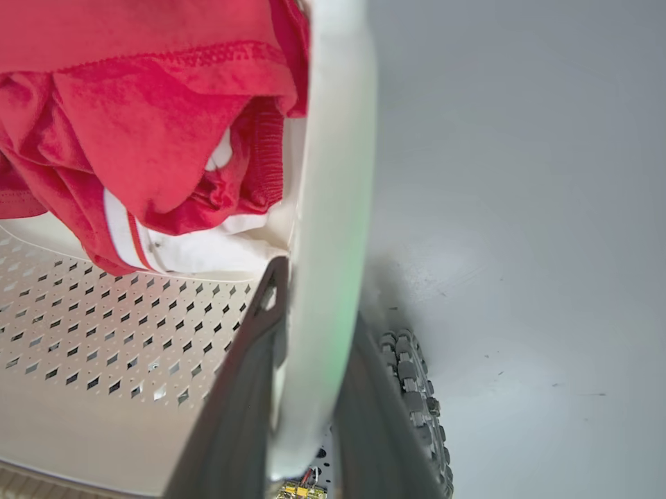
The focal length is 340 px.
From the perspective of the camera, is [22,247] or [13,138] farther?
[22,247]

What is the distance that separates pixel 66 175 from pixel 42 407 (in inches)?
4.82

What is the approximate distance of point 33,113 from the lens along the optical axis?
139 mm

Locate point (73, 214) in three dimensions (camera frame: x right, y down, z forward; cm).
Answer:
(-14.3, -1.9, 17.4)

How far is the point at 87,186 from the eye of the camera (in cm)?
16.3

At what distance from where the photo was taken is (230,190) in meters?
0.17

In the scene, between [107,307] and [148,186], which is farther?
[107,307]

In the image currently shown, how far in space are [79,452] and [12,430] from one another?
38 millimetres

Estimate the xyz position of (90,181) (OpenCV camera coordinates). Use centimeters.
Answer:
(-12.5, -3.5, 16.3)

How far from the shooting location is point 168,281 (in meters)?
0.23

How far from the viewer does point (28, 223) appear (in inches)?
9.07

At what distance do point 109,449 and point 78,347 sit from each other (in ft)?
0.26

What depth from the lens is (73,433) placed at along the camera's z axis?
152 mm

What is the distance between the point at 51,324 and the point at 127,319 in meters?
0.05

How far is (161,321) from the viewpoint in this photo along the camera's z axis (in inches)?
8.34

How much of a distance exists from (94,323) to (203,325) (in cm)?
7.3

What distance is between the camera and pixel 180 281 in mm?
228

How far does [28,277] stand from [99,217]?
114 mm

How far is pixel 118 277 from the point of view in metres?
0.23

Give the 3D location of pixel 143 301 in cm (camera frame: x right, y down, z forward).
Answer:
(-12.8, 3.5, 21.9)
